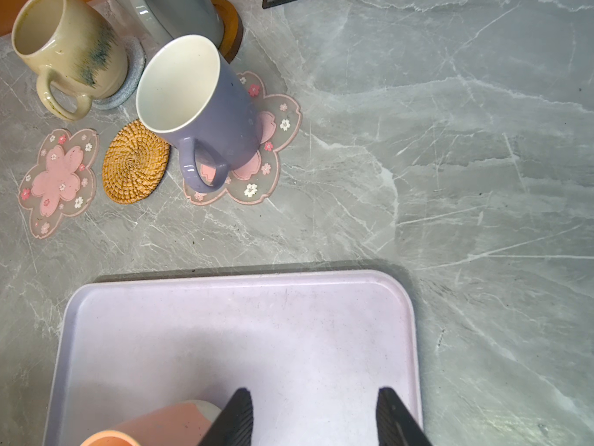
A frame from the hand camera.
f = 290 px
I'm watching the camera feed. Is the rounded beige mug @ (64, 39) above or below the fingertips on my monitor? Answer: above
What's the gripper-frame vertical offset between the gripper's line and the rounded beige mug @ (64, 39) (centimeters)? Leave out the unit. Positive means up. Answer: 12.6
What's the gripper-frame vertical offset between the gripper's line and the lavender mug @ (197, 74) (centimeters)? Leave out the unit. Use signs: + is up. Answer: 9.3
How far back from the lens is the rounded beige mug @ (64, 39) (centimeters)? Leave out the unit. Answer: 32.0
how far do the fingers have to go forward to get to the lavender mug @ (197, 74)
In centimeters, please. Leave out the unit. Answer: 25.5
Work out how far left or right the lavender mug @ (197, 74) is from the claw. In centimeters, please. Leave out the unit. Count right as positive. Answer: -11.6
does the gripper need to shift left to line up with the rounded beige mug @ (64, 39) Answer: yes
